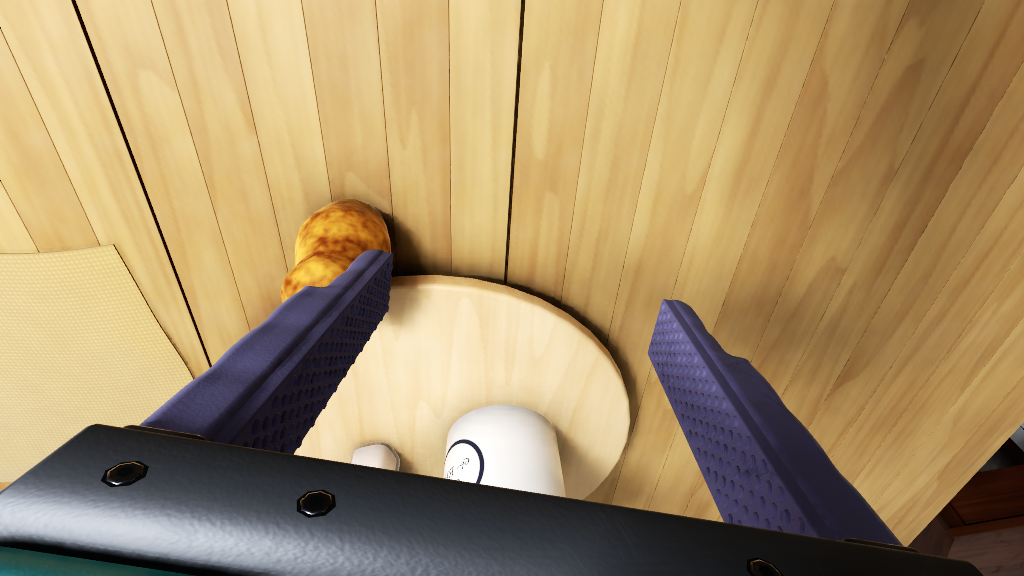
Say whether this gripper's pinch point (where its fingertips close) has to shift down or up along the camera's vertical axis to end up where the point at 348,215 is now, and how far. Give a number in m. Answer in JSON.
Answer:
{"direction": "up", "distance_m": 0.055}

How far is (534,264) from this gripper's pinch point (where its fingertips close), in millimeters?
229

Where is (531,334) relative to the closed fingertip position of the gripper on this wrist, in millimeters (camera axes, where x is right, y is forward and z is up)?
(11, 226, -31)

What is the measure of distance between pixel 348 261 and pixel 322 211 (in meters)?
0.053

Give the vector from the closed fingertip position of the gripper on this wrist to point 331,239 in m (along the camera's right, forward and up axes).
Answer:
(-0.121, 0.140, 0.038)

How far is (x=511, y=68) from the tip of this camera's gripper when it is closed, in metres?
0.201

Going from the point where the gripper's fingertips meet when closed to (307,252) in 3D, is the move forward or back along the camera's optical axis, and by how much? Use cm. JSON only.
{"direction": "forward", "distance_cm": 13.6}

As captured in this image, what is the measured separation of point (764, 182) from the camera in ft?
1.312

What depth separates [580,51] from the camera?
1.118 ft

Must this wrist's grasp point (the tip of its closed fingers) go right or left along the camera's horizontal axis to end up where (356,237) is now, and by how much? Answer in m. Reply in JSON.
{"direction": "left", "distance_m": 0.107}

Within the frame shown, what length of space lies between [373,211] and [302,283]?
0.093m

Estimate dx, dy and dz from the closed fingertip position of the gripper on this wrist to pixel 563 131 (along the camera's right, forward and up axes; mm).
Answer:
(31, 163, 114)

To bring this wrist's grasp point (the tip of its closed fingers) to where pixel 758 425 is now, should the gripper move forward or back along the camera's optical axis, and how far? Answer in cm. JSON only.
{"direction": "back", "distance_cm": 8.1}

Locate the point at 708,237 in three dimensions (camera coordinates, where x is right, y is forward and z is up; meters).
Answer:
(0.156, 0.427, 0.040)

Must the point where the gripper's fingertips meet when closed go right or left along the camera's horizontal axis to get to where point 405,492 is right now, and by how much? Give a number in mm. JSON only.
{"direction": "left", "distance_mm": 19}

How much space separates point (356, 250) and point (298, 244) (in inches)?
1.68

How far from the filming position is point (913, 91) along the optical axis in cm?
36.4

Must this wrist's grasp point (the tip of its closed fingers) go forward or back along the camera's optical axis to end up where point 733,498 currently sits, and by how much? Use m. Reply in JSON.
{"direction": "back", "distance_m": 0.082}

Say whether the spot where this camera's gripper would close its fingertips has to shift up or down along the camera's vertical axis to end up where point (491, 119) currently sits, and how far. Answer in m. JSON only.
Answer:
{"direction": "up", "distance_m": 0.120}

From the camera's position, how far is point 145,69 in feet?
1.107
